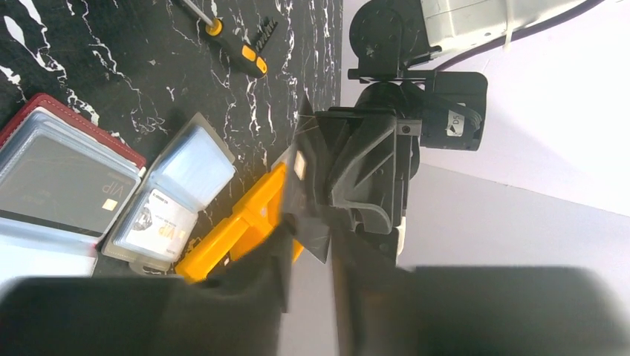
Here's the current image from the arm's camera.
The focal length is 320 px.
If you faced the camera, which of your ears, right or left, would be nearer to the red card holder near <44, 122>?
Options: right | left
right

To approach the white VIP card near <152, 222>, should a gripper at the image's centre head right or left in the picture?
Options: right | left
left

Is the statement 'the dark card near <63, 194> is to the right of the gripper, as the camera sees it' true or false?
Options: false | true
false

